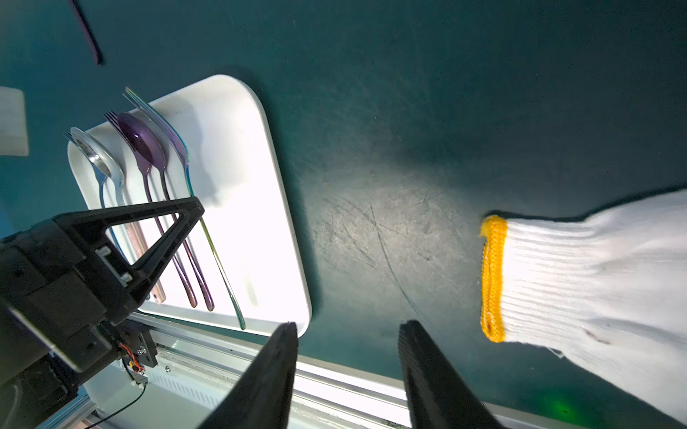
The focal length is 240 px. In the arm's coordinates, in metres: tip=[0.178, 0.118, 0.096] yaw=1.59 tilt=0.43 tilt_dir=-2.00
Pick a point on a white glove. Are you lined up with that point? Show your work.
White glove: pixel (594, 275)
Spot straight below the gripper: (397, 249)
Gap right in the image ≈ 0.107 m
Gap up in the image ≈ 0.008 m, after correcting for the viewing angle (in raw pixels, the point is below the landing spot)
Image right, in the arm's axes = (cos(yaw), sin(yaw)) = (cos(1.59), sin(1.59)) = (-0.019, 1.000)
Image up, in the arm's axes = (-sin(yaw), cos(yaw)) = (-1.000, -0.019)
Move = gap right × image right + gap up × image up = 0.107 × (-0.019, 1.000) + 0.008 × (-1.000, -0.019) = (-0.010, 0.107) m
New position = tip + move = (0.178, 0.118) + (-0.010, 0.107) = (0.168, 0.225) m
Length of the move = √((-0.010)² + 0.107²) = 0.107 m
Lined up (within 0.02 m)? 0.107 ≥ 0.02, so no
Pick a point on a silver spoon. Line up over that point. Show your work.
Silver spoon: pixel (97, 156)
Spot straight below the gripper: (397, 249)
Gap right in the image ≈ -0.329 m
Gap up in the image ≈ 0.051 m
Image right, in the arm's axes = (cos(yaw), sin(yaw)) = (cos(1.59), sin(1.59)) = (-0.019, 1.000)
Image up, in the arm's axes = (-sin(yaw), cos(yaw)) = (-1.000, -0.019)
Move = gap right × image right + gap up × image up = -0.329 × (-0.019, 1.000) + 0.051 × (-1.000, -0.019) = (-0.045, -0.330) m
New position = tip + move = (0.178, 0.118) + (-0.045, -0.330) = (0.133, -0.212) m
Length of the move = √((-0.045)² + (-0.330)²) = 0.333 m
Lined up before the move (within 0.02 m)? 0.333 ≥ 0.02, so no
